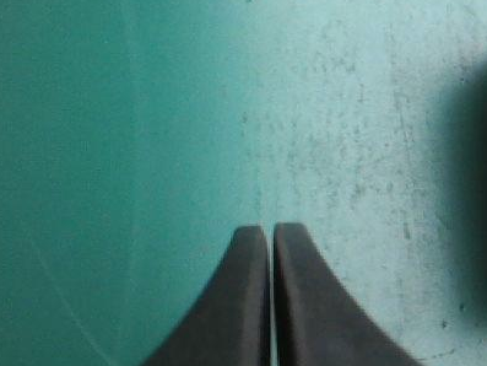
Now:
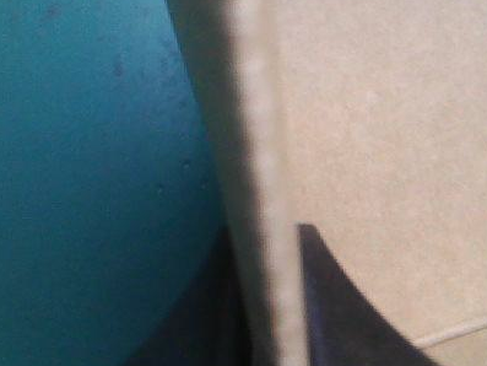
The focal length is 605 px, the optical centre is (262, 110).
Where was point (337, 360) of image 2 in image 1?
on the gripper
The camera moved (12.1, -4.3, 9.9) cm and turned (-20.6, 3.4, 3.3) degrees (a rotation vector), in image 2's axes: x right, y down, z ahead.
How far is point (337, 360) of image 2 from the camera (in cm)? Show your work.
In image 1: it moves with the camera, so can't triangulate
Depth by eye ≈ 7.2 cm
